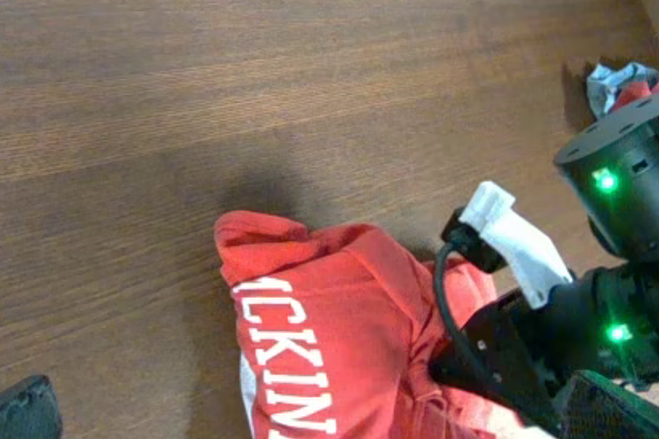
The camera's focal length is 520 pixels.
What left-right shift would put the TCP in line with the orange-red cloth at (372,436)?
0.040 metres right
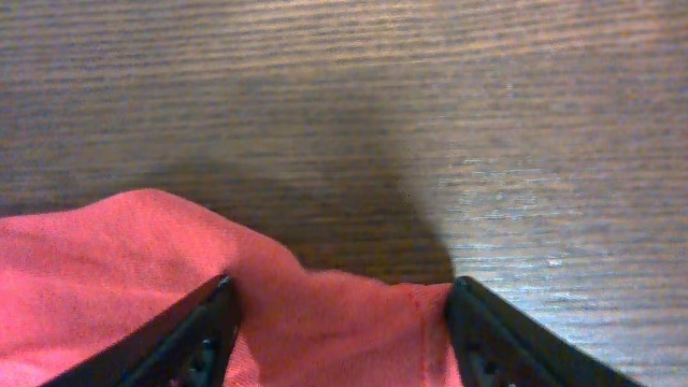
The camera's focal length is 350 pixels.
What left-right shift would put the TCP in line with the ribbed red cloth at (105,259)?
0.067 metres left
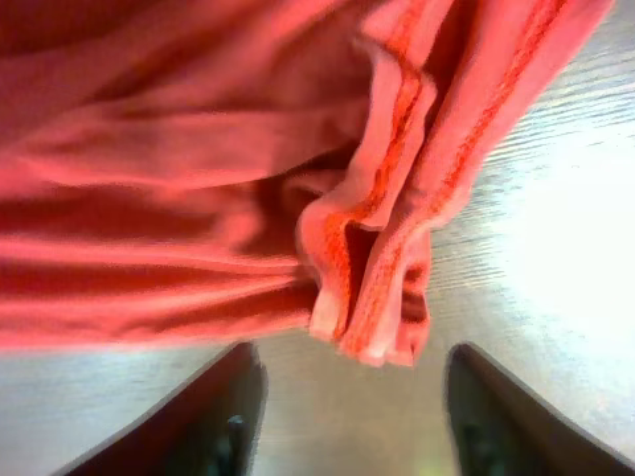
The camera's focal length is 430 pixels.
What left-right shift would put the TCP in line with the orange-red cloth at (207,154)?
0.048 metres left
